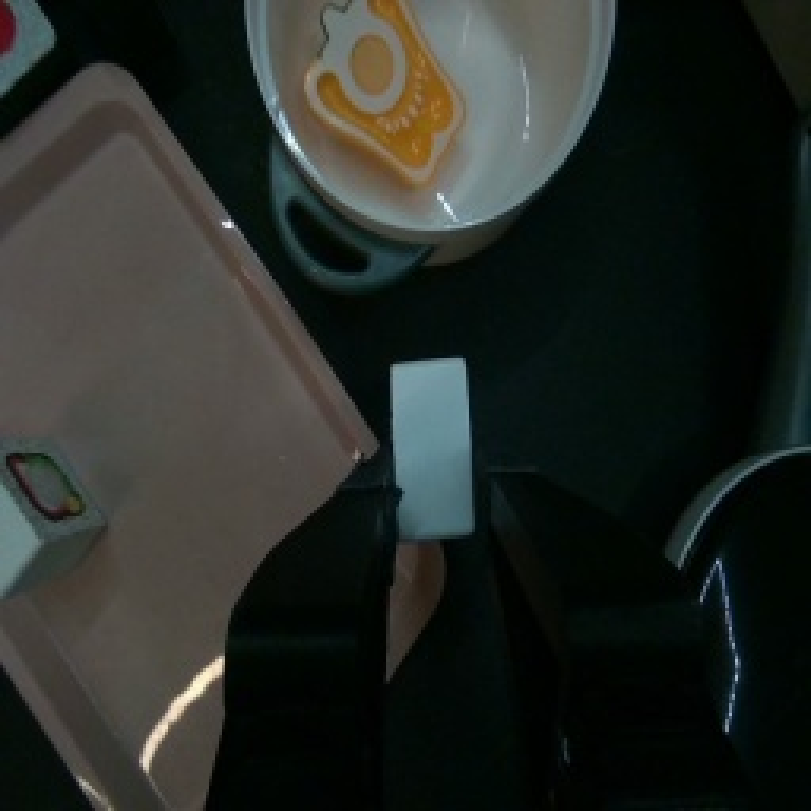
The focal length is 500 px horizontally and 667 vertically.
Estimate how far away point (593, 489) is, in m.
0.208
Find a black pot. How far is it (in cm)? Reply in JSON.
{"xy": [765, 540], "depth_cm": 18.5}
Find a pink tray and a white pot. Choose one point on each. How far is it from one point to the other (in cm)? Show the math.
Pink tray: at (159, 413), depth: about 20.8 cm
White pot: at (530, 140), depth: about 19.5 cm
Difference in the image plane: about 17.2 cm
Depth difference = 20.8 - 19.5 = 1.3 cm
Total distance = sqrt(difference in the image plane^2 + depth difference^2) = sqrt(17.2^2 + 1.3^2) = 17.2 cm
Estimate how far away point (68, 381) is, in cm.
20.8
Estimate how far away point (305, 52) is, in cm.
18.1
